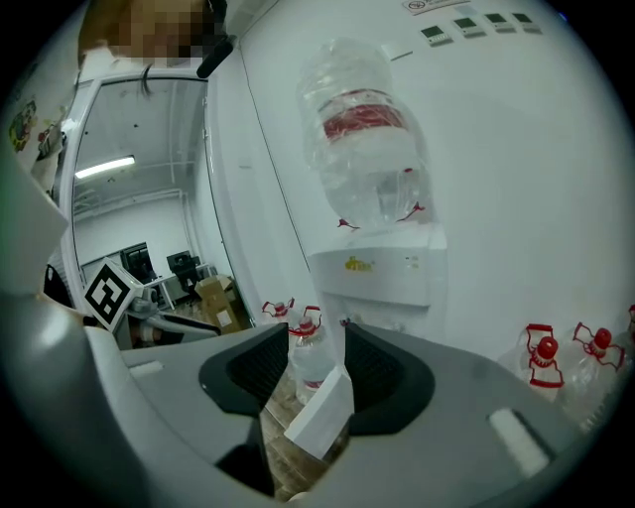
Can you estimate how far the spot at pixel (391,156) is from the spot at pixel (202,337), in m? 0.417 m
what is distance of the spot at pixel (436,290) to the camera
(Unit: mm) 189 mm
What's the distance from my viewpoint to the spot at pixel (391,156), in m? 0.236 m
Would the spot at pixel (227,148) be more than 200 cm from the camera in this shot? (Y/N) N
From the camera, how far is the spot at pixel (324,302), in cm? 38.3 cm
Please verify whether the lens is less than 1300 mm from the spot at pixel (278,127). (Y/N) Y
